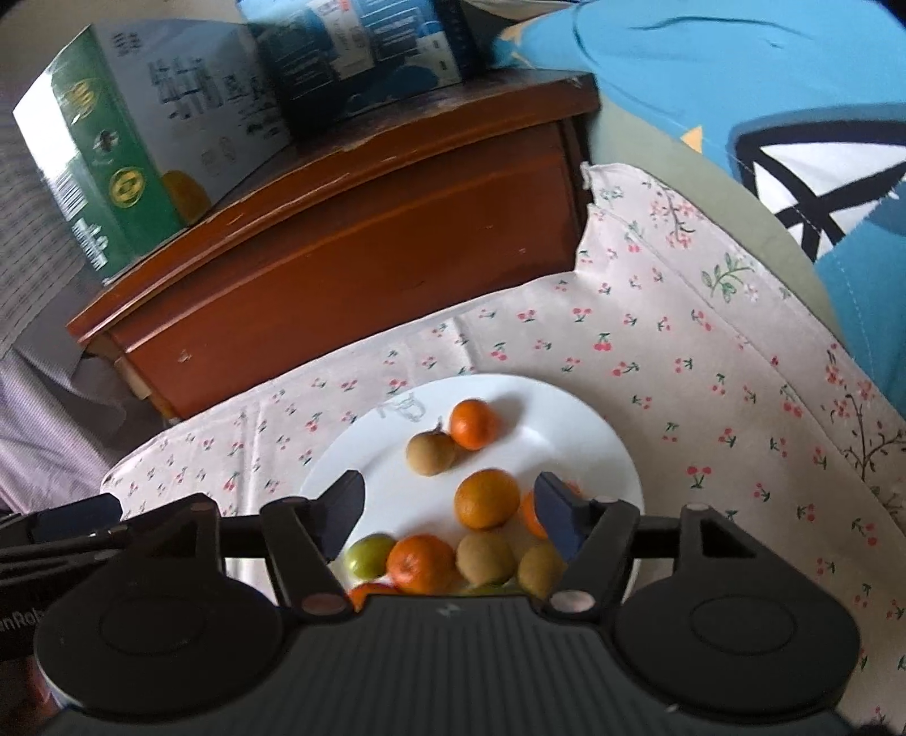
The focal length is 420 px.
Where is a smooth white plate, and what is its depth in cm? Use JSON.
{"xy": [584, 431], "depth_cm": 22.7}
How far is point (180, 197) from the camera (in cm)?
24.1
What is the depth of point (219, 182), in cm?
29.5
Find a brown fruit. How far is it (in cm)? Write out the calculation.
Location: (432, 452)
Opposite edges: (411, 468), (451, 437)
Size in pixels = sqrt((451 - 411)^2 + (468 - 437)^2) = 51 px
Physical size: about 3.0 cm
Distance = focal length * physical size / size in pixels = 420 * 3.0 / 51 = 24.7 cm
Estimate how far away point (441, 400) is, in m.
0.28
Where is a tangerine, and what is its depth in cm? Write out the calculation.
Location: (474, 423)
Opposite edges: (455, 405), (490, 443)
Size in pixels = sqrt((490 - 455)^2 + (443 - 405)^2) = 52 px
Physical size: about 3.0 cm
Distance = focal length * physical size / size in pixels = 420 * 3.0 / 52 = 24.2 cm
